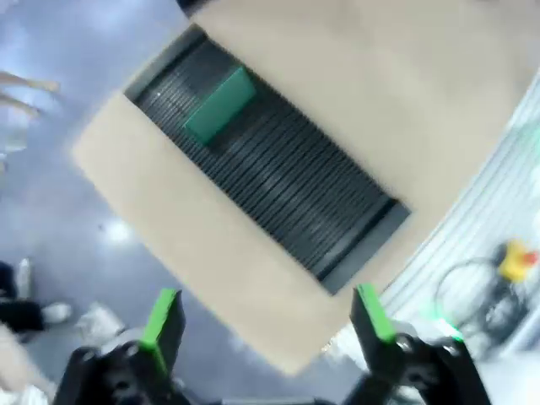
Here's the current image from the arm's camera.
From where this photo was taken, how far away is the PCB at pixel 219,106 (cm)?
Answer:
43.1
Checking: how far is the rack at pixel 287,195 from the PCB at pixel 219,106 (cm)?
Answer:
16.7
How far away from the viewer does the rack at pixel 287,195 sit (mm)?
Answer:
463
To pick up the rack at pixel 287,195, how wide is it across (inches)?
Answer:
6.8
